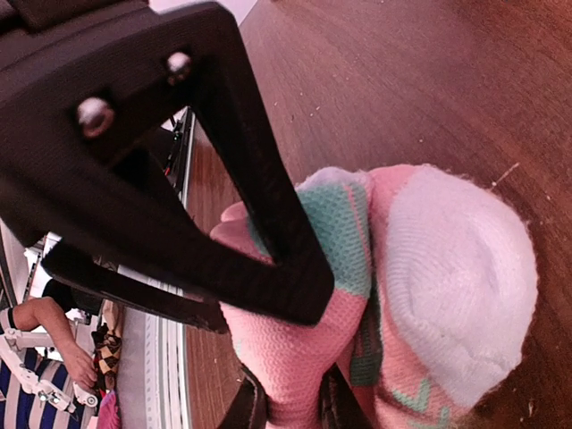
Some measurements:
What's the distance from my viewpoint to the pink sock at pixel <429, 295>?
About 2.4 in.

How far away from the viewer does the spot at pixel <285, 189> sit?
About 2.6 in.

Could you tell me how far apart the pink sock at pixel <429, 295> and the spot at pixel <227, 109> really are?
About 2.4 in.

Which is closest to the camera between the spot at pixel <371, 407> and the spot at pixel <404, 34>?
The spot at pixel <371, 407>.

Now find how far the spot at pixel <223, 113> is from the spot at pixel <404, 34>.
About 4.0 in.

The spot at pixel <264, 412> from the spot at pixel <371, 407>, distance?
About 1.3 in.

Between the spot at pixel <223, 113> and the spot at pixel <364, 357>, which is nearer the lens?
The spot at pixel <223, 113>.

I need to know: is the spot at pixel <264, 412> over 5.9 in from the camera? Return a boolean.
False

